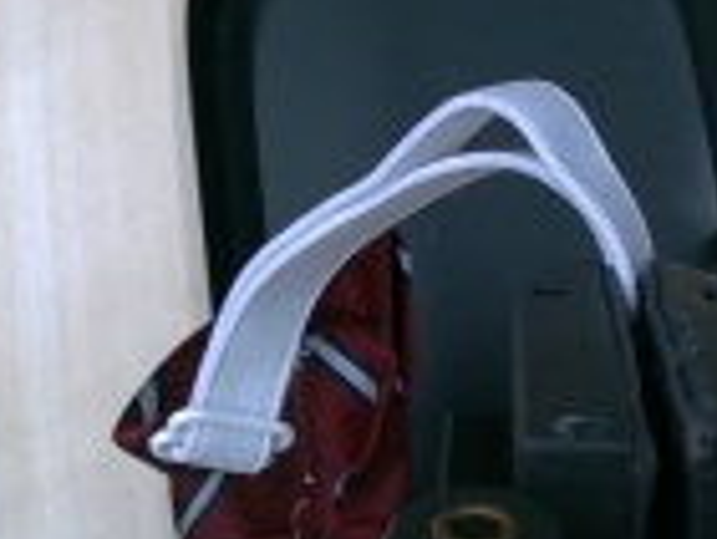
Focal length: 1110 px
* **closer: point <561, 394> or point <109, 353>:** point <561, 394>
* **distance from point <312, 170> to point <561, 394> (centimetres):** 24.8
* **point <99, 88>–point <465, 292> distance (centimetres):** 12.5
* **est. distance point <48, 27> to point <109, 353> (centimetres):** 10.0
